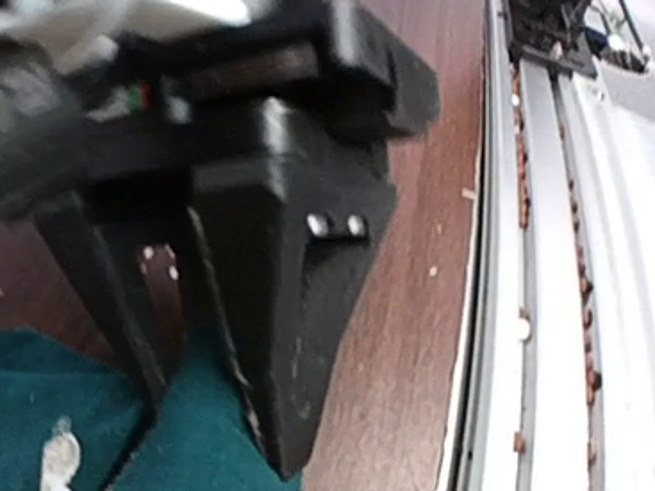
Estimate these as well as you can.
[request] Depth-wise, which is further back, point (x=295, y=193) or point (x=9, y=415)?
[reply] point (x=9, y=415)
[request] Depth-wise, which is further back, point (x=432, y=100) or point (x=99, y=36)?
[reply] point (x=432, y=100)
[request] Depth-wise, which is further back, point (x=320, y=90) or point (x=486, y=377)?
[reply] point (x=486, y=377)
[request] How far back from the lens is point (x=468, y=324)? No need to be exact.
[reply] 219 millimeters
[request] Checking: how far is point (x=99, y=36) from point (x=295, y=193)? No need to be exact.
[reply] 44 millimeters
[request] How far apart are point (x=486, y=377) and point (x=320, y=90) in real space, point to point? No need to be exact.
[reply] 130 millimeters
